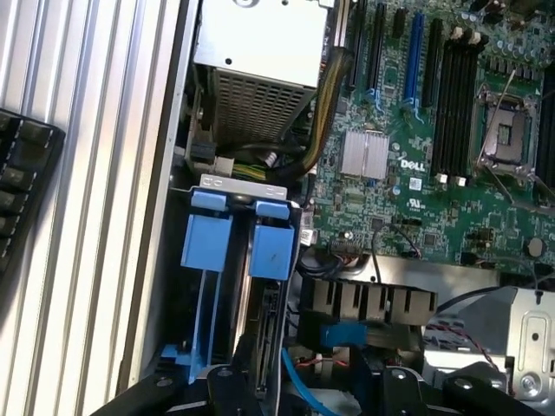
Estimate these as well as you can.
(1) Estimate depth: the spot at (504, 31). (Unit: mm) Leave out the unit.
Solution: 358
(2) If you measured from the camera, how much farther would the spot at (346, 403) be than the spot at (466, 395) (mm)? Leave out the unit.
Solution: 137
(3) Give me the range from the camera to the spot at (148, 21). (Unit: mm) Leave out the unit.
Solution: 319
(4) From where this photo was taken, how far away is the spot at (61, 87) (mm)? Leave out the unit.
Solution: 303
(5) How far from the camera would you say the spot at (337, 356) is (mm)? Leave out the unit.
Solution: 231
